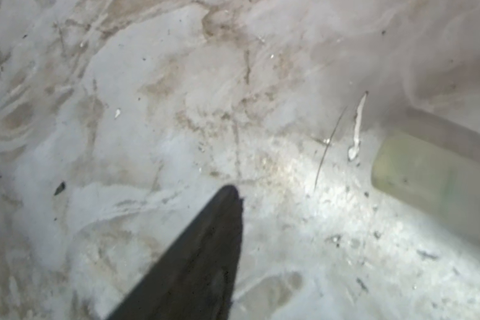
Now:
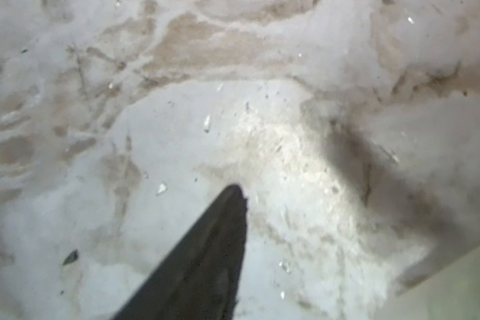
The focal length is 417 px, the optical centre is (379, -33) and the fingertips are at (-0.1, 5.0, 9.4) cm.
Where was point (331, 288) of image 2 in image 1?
[231, 154]
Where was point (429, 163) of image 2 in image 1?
[284, 38]
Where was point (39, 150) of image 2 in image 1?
[37, 110]
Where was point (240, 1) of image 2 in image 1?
out of view
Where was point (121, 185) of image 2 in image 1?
[91, 119]
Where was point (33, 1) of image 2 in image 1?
out of view
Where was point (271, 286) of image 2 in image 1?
[192, 167]
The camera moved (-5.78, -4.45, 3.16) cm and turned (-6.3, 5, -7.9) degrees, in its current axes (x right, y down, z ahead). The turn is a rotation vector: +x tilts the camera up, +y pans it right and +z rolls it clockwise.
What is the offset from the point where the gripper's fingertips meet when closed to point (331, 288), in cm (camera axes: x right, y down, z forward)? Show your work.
In image 1: (231, 154)
Lens distortion: small
Without the rotation = (231, 154) rotated by (6.3, -5, 7.9) degrees = (174, 83)
Disparity in y = 83 − 288 = -205 px
Pixels from centre = 83 − (-33) = 116 px
Depth = (focal length × move down − pixels from centre × move ahead) ÷ disparity = (417 × (-4.45) − 116 × 3.16) ÷ (-205) = (-1855.65 − 366.56) ÷ (-205) = -2222.21 ÷ (-205) = 10.8 cm
Right of the camera ≈ -1.3 cm
Down from the camera ≈ 7.8 cm
Offset = (right, down, depth) − fingertips = (-1.3, 7.8, 10.8) − (-0.1, 5.0, 9.4) = (-1.2, 2.8, 1.4) cm
Between the fingers? no
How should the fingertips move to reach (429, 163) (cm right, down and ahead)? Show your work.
In image 1: (284, 38)
Lens distortion: small
Without the rotation = (284, 38) rotated by (6.3, -5, 7.9) degrees = (240, -24)
Disparity in x = 240 − 429 = -189 px
Pixels from centre = 240 − 379 = -139 px
Depth = (focal length × move right − pixels from centre × move ahead) ÷ disparity = (417 × (-5.78) − (-139) × 3.16) ÷ (-189) = (-2410.26 − (-439.24)) ÷ (-189) = -1971.02 ÷ (-189) = 10.4 cm
Right of the camera ≈ 1.2 cm
Down from the camera ≈ 4.6 cm
Offset = (right, down, depth) − fingertips = (1.2, 4.6, 10.4) − (-0.1, 5.0, 9.4) = (1.3, -0.4, 1.0) cm
Between the fingers? maybe
